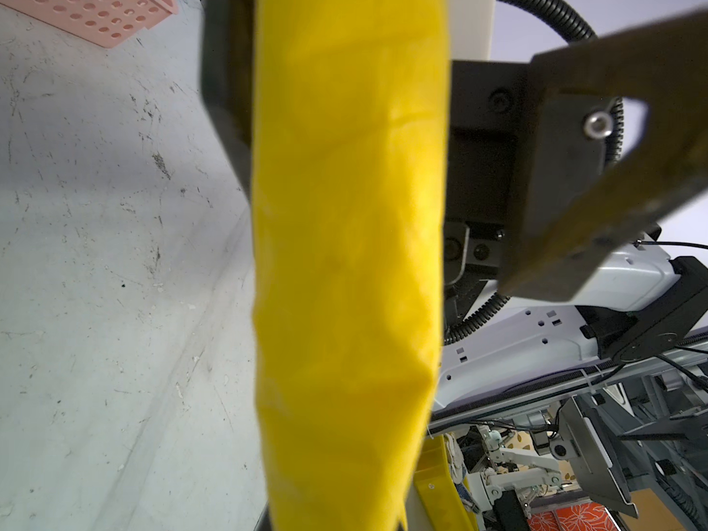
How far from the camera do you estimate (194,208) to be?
0.365m

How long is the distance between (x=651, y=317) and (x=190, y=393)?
0.407 m

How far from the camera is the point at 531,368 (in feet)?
1.239

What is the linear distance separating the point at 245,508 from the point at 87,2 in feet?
1.378

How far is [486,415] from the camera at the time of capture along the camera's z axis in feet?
2.015

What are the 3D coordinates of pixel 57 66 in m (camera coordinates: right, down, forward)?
(-0.248, -0.155, 0.255)

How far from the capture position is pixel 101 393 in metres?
0.200

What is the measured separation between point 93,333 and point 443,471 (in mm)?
761

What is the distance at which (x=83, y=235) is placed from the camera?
0.225 m

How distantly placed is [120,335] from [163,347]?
0.119 ft

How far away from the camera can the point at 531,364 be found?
375 mm

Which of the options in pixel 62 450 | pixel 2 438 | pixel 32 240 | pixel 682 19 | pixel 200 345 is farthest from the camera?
pixel 200 345

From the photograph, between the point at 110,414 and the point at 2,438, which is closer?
the point at 2,438

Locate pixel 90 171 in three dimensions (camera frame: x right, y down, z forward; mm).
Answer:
(-213, -71, 250)

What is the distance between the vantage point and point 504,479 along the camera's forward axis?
48.94 inches

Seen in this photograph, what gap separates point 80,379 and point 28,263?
7.3 centimetres

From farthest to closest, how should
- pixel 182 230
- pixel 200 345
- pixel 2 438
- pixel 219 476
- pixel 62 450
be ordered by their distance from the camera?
pixel 182 230 → pixel 200 345 → pixel 219 476 → pixel 62 450 → pixel 2 438

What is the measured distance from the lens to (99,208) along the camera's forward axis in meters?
0.247

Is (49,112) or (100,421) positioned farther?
(49,112)

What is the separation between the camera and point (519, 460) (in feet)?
4.019

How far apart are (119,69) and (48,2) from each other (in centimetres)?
9.0

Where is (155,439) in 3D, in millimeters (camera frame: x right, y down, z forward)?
(-140, 114, 223)

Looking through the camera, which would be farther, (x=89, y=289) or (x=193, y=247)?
(x=193, y=247)
